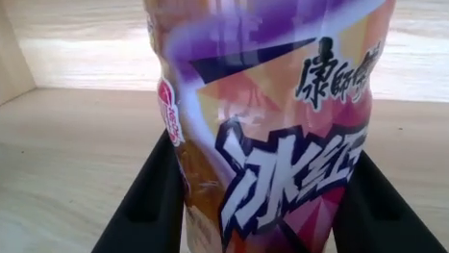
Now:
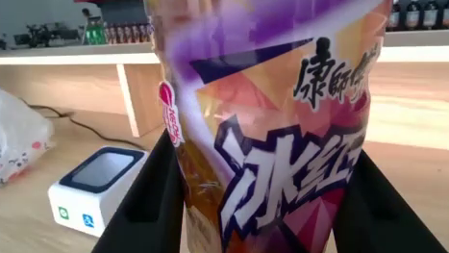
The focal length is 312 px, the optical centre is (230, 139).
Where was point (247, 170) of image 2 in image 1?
moved
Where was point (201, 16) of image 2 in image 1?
moved
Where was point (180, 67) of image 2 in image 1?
on the gripper
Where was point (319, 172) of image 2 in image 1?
on the gripper
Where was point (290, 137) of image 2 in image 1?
moved
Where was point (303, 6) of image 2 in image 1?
on the gripper
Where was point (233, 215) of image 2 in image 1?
moved
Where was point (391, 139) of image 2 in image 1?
hidden
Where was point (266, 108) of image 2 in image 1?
moved
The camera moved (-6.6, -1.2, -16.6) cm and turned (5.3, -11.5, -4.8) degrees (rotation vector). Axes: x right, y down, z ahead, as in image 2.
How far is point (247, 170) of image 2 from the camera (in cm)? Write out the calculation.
In image 1: it moved, so can't triangulate
Estimated depth ≈ 7.7 cm
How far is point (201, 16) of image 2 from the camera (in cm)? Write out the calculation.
In image 1: it moved, so can't triangulate
Estimated depth ≈ 6.4 cm
